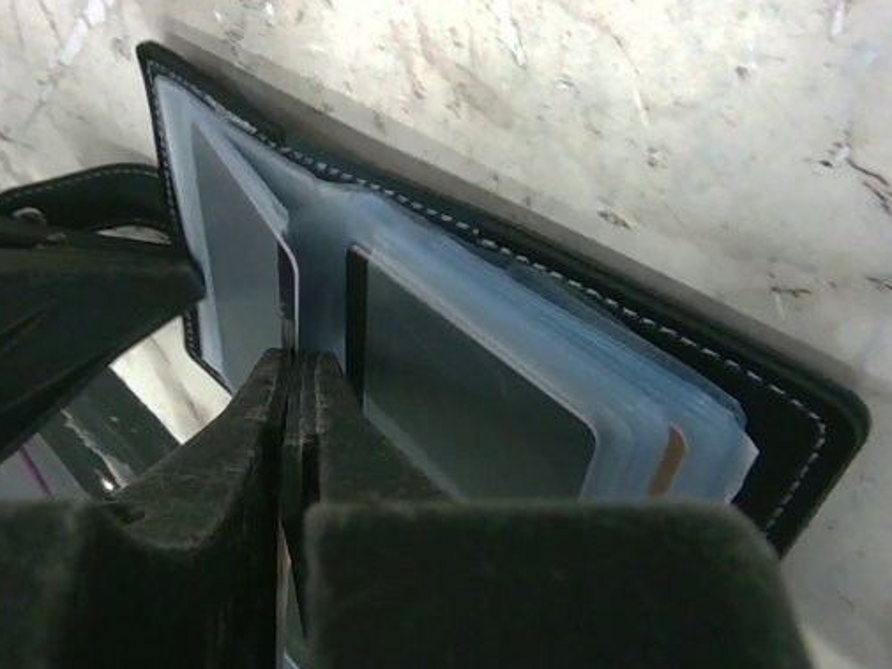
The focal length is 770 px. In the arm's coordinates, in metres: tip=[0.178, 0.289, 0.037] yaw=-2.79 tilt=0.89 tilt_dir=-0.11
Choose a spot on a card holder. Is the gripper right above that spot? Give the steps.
Card holder: pixel (804, 413)
Spot straight below the gripper: (388, 314)
Offset right in the image ≈ 0.079 m
Offset up in the image ≈ 0.025 m, ignoring height (the point only appears below the landing spot because of the viewpoint)
Image right, in the arm's axes = (cos(yaw), sin(yaw)) = (cos(-2.79), sin(-2.79)) = (-0.939, -0.344)
Image up, in the arm's axes = (-sin(yaw), cos(yaw)) = (0.344, -0.939)
Move = offset right × image right + offset up × image up = 0.079 × (-0.939, -0.344) + 0.025 × (0.344, -0.939) = (-0.066, -0.051) m
Target = tip + move = (0.178, 0.289) + (-0.066, -0.051) = (0.112, 0.238) m
Distance to move = √((-0.066)² + (-0.051)²) = 0.083 m
Lined up (within 0.02 m)? 0.083 ≥ 0.02, so no
